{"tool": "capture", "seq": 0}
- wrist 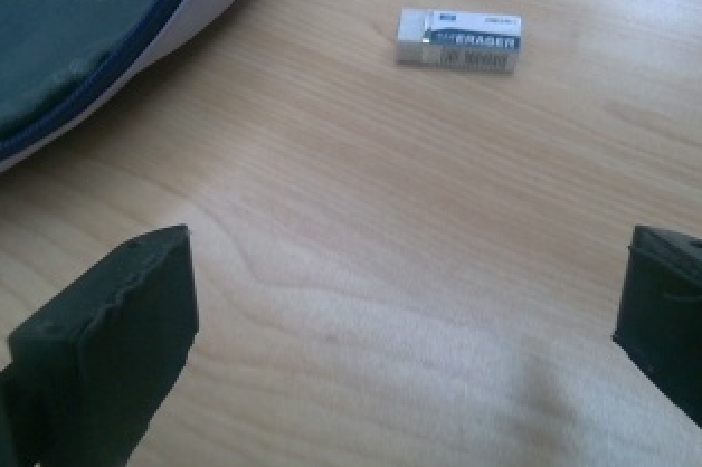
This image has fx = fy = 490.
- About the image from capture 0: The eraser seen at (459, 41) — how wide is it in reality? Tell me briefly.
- Probably around 1.9 centimetres.
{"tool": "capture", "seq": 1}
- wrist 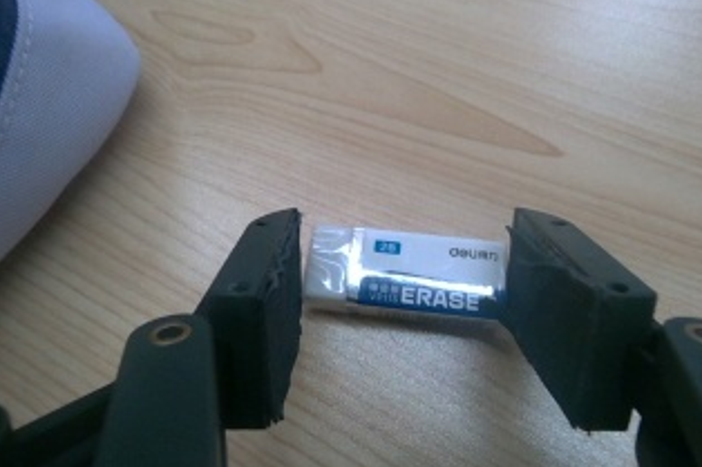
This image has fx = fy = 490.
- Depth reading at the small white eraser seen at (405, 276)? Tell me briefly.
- About 9.1 centimetres from the camera.
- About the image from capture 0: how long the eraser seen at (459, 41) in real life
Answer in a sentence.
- I'd put the eraser seen at (459, 41) at 4.2 centimetres.
